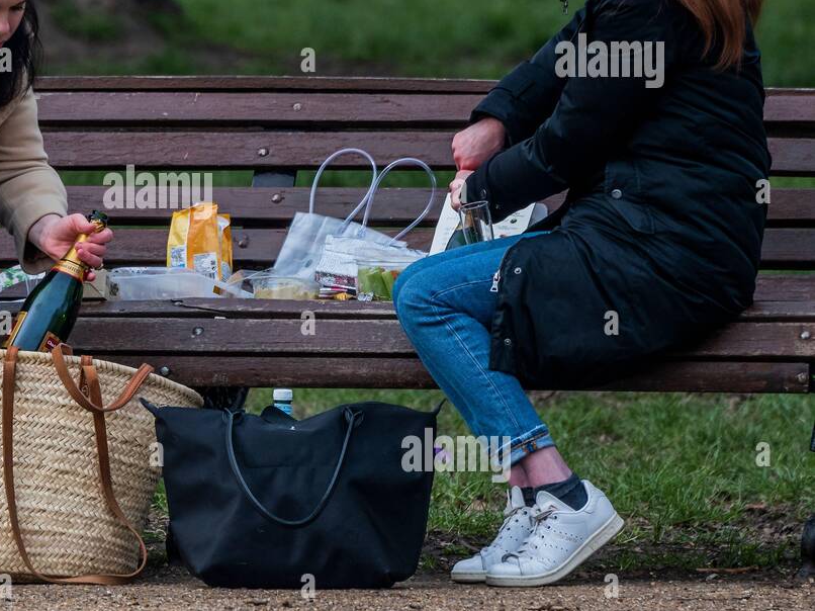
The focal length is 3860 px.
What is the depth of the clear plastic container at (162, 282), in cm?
917.2
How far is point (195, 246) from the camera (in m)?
9.484
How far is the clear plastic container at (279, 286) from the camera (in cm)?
929.7
